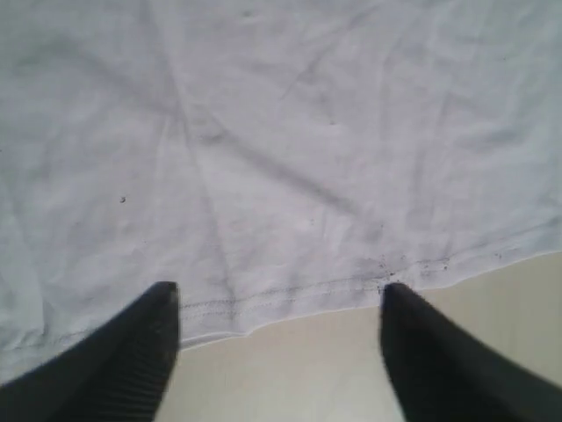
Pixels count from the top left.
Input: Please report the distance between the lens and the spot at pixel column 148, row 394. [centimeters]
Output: 9.6 cm
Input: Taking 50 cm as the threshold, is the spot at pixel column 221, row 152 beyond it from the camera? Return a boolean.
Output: False
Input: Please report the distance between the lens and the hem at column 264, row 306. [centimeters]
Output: 26.8 cm
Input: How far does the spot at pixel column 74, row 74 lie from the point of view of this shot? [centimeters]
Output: 21.6 cm
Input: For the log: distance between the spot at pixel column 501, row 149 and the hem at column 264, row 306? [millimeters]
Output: 179 mm
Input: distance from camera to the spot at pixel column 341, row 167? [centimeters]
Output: 25.8 cm
